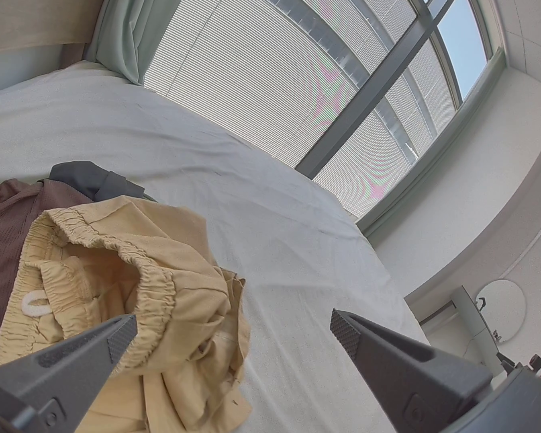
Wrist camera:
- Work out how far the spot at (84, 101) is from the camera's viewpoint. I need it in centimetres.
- ~38.3cm
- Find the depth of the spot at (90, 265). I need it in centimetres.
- ~14.3cm
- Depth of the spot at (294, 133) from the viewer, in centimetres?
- ~143.7cm
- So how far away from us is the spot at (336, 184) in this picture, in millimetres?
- ~1772mm
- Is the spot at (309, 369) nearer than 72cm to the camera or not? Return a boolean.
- True
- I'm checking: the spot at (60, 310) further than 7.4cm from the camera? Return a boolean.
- True
